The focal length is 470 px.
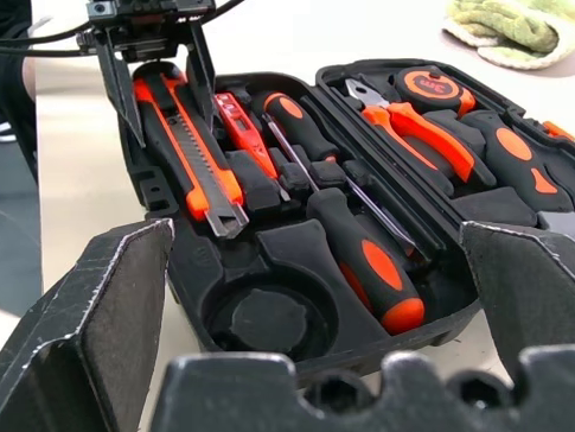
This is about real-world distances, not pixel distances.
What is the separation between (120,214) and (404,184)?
16.5cm

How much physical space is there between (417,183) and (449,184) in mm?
25

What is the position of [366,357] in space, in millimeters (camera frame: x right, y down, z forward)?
(32, 57, 187)

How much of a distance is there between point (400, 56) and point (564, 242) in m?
0.496

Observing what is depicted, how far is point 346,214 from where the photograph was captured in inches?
9.95

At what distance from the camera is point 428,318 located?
21.6 cm

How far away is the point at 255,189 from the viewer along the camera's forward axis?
0.263 metres

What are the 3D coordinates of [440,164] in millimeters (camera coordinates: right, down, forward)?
(102, -34, 311)

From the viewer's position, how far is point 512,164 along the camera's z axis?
0.305 m

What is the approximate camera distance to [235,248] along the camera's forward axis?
0.780 feet

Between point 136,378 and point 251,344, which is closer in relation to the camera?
point 136,378

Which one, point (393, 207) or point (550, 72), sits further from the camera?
point (550, 72)

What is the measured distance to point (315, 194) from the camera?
0.869ft

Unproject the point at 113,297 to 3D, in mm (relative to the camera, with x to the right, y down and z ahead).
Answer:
(-25, 12, 67)

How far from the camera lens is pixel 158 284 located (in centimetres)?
9.1

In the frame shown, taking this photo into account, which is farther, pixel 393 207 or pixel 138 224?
pixel 393 207

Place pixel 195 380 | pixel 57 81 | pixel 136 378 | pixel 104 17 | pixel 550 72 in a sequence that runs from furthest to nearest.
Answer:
pixel 550 72 → pixel 57 81 → pixel 104 17 → pixel 136 378 → pixel 195 380

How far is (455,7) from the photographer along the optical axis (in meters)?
0.575

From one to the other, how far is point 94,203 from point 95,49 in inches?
3.53

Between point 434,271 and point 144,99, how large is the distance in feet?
0.639

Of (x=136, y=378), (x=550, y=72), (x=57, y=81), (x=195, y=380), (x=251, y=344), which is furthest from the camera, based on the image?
(x=550, y=72)

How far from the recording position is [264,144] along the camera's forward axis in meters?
0.306

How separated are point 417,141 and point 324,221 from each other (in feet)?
0.400
